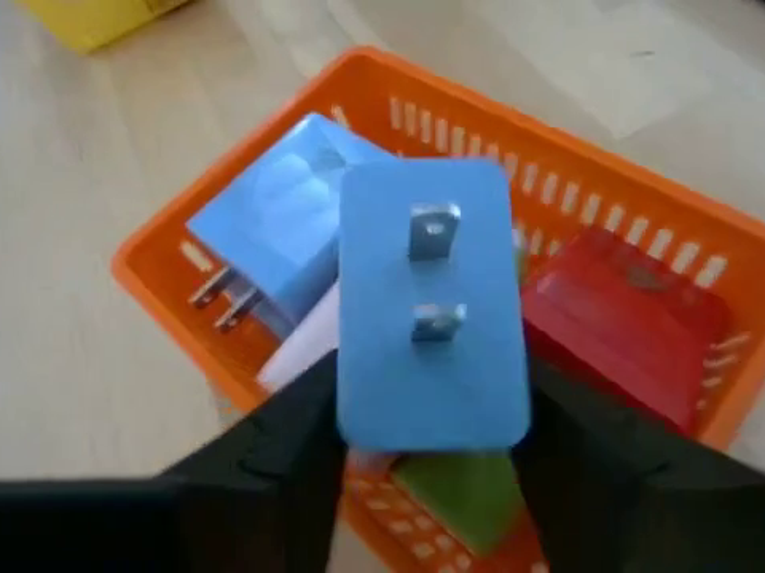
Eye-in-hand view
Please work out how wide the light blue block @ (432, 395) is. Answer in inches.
My estimate is 1.1 in.

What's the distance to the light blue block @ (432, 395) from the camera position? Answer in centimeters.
It's roughly 7.6 cm from the lens.

